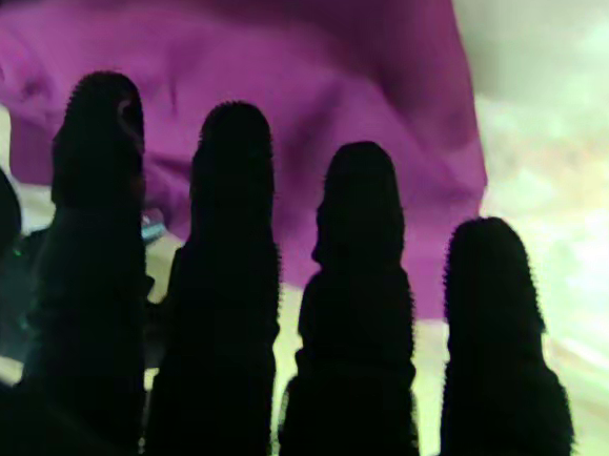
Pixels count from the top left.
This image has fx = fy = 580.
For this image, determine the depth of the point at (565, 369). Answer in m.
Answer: 0.357 m
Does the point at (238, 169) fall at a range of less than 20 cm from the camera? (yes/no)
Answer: yes
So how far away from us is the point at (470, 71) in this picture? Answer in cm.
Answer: 14.9 cm
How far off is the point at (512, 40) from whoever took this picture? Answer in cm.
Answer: 13.6 cm
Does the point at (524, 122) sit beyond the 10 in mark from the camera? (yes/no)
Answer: no
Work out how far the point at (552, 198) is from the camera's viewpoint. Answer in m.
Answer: 0.190 m
